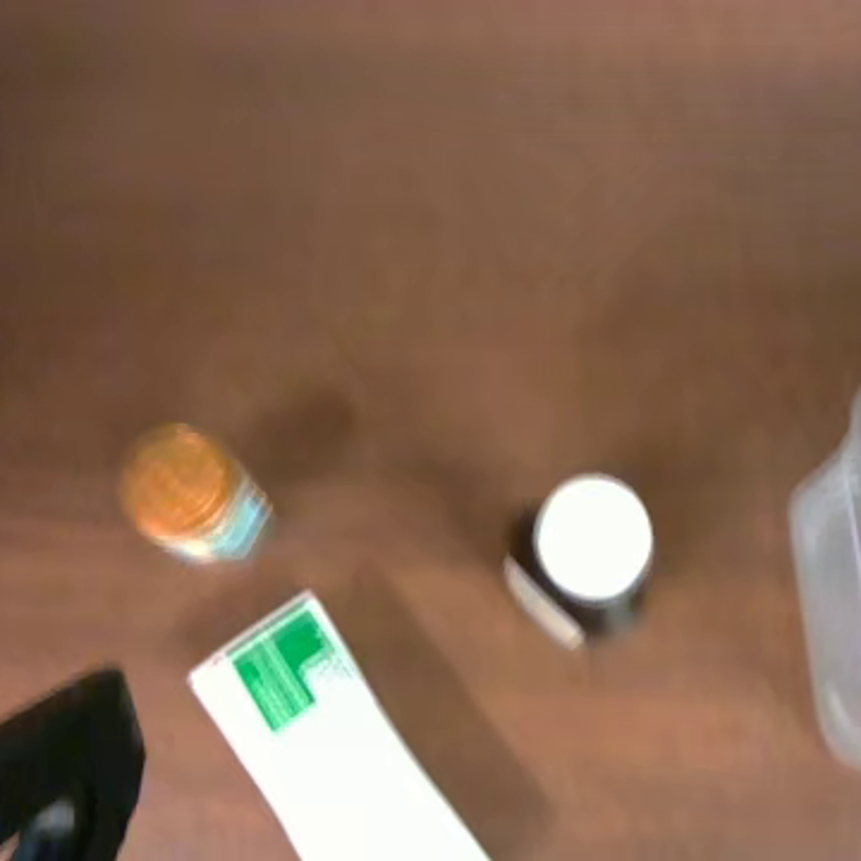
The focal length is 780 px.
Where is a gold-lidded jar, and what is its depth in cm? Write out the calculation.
Position in the image: (192, 498)
Opposite edges: (130, 455), (258, 540)
Apparent span = sqrt((258 - 130)**2 + (540 - 455)**2) = 154 px
Real span ~ 5.9 cm
Distance from the camera = focal length * real span / apparent span = 780 * 5.9 / 154 = 29.9 cm
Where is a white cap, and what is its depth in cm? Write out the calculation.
Position in the image: (591, 524)
Opposite edges: (552, 496), (636, 580)
Apparent span = sqrt((636 - 552)**2 + (580 - 496)**2) = 119 px
Real span ~ 3.2 cm
Distance from the camera = focal length * real span / apparent span = 780 * 3.2 / 119 = 21.0 cm
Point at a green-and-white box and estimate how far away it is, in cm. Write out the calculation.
Position in the image: (362, 809)
Opposite edges: (272, 806), (392, 727)
Apparent span = sqrt((392 - 272)**2 + (806 - 727)**2) = 144 px
Real span ~ 4.6 cm
Distance from the camera = focal length * real span / apparent span = 780 * 4.6 / 144 = 24.9 cm
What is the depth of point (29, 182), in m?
0.38
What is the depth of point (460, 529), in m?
0.32
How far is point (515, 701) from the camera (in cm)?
30.1
